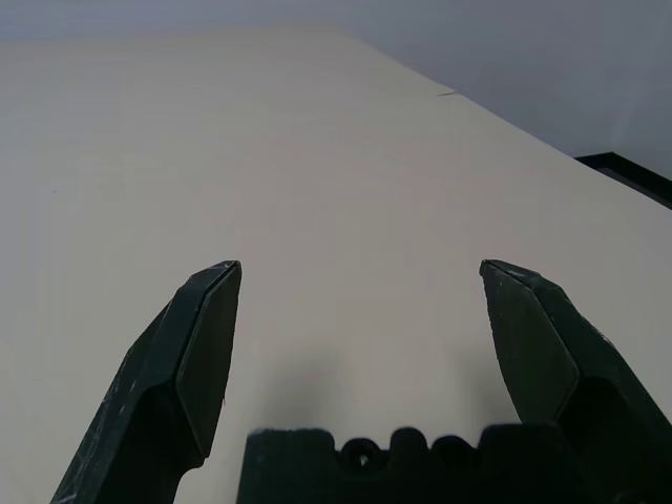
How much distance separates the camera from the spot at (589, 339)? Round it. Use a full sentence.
In camera coordinates, the spot at (589, 339) has a depth of 8 centimeters.
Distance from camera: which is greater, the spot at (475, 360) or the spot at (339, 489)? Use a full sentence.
Measured from the camera, the farther of the spot at (475, 360) and the spot at (339, 489) is the spot at (475, 360).
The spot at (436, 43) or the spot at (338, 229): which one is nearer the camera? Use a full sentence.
Out of the spot at (436, 43) and the spot at (338, 229), closest to the camera is the spot at (338, 229).
